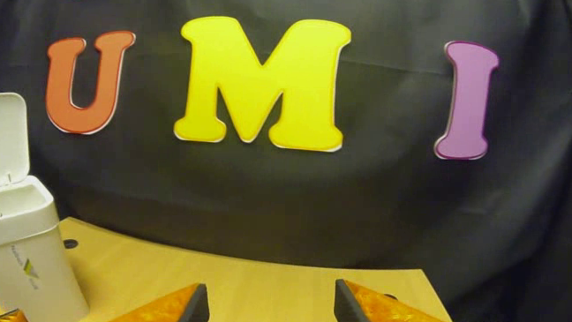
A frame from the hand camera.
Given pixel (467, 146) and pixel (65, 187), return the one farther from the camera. pixel (65, 187)
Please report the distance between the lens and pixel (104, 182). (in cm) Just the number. 64.4
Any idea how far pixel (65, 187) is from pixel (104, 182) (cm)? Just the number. 18.6
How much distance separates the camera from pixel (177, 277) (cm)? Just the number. 61.1
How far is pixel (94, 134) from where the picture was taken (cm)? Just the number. 61.5
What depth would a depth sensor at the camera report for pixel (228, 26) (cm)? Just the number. 55.2
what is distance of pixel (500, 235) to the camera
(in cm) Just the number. 61.3
